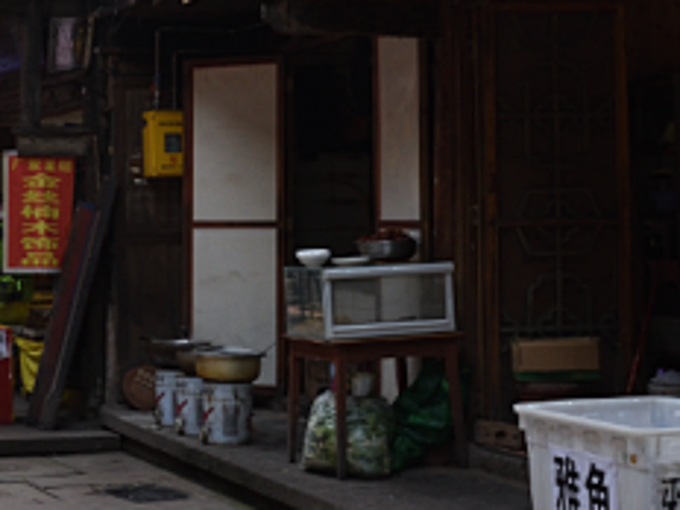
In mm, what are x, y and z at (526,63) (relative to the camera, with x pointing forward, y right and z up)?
(9997, 1220, 1276)

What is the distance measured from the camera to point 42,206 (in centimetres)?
1362

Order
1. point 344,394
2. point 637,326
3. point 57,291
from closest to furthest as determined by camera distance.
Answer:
point 344,394 < point 637,326 < point 57,291

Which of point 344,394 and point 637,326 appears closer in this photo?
point 344,394

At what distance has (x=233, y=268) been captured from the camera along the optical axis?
1304 centimetres

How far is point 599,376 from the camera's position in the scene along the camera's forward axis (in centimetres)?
1022

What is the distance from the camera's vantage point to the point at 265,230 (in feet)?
42.5

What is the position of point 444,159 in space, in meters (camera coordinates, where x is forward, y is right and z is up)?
(10.53, 0.71, 0.67)

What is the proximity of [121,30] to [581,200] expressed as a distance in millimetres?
4880

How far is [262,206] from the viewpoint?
12985 millimetres

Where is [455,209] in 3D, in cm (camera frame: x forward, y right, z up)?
(1039, 78, 32)

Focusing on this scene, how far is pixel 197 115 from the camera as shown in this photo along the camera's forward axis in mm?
12989

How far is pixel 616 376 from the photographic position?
33.7 ft

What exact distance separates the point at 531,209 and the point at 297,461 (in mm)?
2303

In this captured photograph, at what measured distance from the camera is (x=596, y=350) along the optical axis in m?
10.2

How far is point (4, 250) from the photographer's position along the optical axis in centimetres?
1399

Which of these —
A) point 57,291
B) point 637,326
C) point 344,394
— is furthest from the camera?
point 57,291

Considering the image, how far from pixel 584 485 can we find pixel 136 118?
7602mm

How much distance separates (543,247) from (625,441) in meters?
3.98

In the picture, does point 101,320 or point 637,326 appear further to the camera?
point 101,320

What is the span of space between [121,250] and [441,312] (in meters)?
4.06

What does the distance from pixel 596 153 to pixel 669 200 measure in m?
1.44
